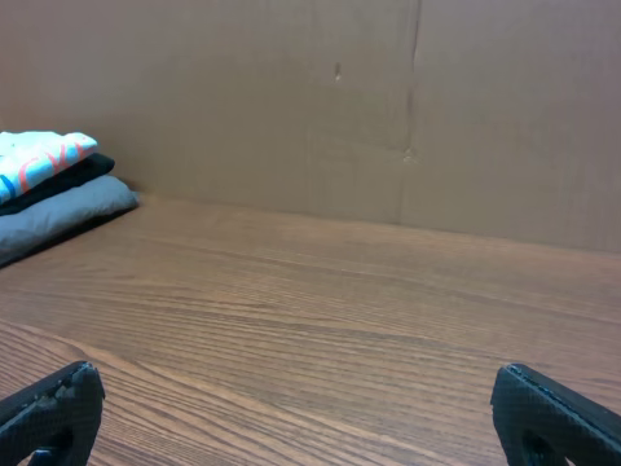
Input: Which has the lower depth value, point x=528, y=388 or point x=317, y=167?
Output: Point x=528, y=388.
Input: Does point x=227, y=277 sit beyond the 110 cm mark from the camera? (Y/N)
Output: N.
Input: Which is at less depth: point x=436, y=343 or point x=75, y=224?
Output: Point x=436, y=343.
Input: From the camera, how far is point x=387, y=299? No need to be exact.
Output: About 46 cm.
